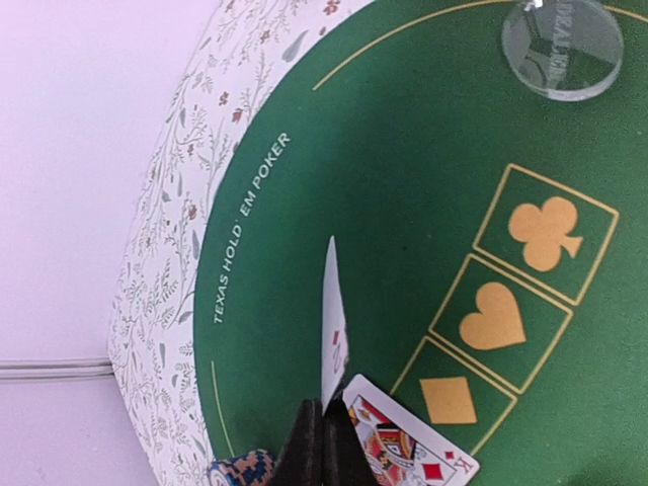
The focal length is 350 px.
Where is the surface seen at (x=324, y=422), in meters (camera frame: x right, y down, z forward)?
(0.001, 0.048, 0.082)

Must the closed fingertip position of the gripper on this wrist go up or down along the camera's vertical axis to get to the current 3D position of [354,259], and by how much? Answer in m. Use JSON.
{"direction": "up", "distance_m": 0.040}

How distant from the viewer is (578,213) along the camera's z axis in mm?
116

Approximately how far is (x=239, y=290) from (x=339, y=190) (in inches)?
4.57

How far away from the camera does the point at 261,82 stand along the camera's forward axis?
0.272 m

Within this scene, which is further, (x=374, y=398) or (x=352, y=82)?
(x=352, y=82)

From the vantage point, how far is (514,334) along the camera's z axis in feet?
0.428

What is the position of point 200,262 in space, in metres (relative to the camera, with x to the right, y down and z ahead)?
(-0.110, 0.022, 0.304)

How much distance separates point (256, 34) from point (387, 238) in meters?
0.246

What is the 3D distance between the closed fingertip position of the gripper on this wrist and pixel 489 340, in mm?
87

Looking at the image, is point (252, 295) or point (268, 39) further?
point (268, 39)

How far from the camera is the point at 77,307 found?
1.539ft

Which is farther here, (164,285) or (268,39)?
(164,285)

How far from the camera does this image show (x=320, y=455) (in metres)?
0.069

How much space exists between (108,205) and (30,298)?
0.210 metres

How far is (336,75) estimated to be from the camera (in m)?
0.213

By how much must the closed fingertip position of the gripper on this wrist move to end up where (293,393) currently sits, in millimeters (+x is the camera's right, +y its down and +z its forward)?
(-19, 51, 120)

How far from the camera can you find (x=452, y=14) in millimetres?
158

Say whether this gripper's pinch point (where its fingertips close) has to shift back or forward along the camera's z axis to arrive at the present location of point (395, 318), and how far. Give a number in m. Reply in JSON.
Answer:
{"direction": "forward", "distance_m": 0.077}

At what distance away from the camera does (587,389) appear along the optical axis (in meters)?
0.104

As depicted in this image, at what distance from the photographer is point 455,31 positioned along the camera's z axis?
15.7 cm

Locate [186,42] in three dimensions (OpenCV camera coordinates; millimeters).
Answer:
(-172, -252, 371)

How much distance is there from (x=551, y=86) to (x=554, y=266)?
81 mm

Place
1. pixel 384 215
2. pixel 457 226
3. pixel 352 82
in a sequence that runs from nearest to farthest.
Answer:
1. pixel 457 226
2. pixel 384 215
3. pixel 352 82

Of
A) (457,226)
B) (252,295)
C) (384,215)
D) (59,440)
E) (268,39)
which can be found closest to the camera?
(457,226)

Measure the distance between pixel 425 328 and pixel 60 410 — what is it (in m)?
0.631

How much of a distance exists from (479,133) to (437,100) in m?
0.030
